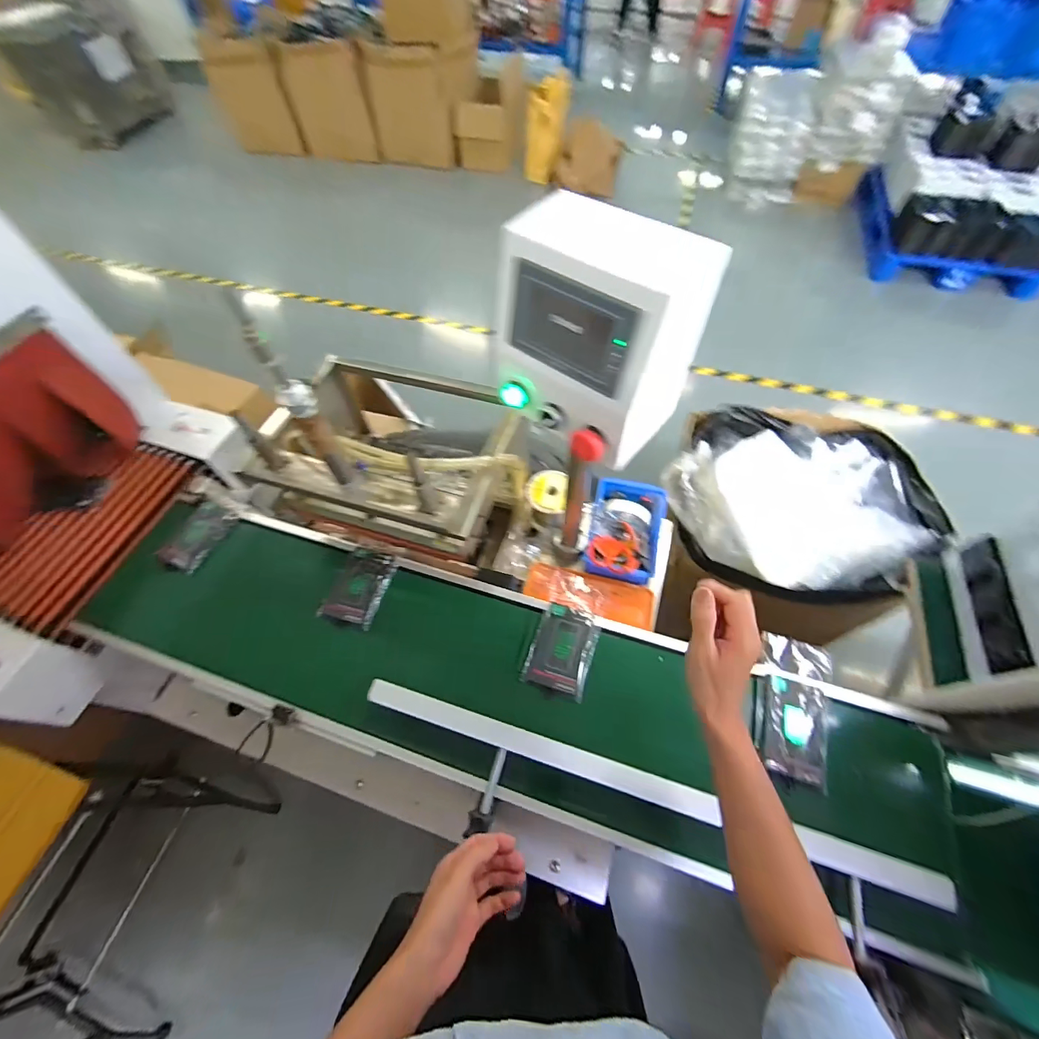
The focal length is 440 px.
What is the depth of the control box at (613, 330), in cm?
46.9
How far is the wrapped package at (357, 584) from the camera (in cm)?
77.8
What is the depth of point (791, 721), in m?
0.642
